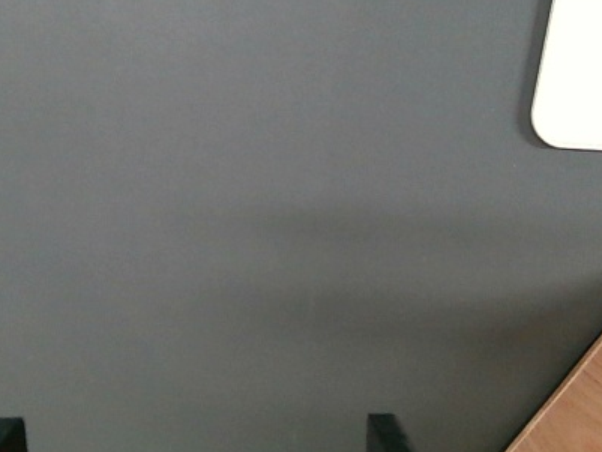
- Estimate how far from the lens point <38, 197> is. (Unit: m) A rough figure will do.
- 0.56 m
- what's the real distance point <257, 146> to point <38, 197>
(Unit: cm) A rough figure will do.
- 23 cm
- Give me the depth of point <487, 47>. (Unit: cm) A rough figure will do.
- 56 cm
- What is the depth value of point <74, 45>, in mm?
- 525 mm
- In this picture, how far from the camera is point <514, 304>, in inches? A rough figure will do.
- 25 in
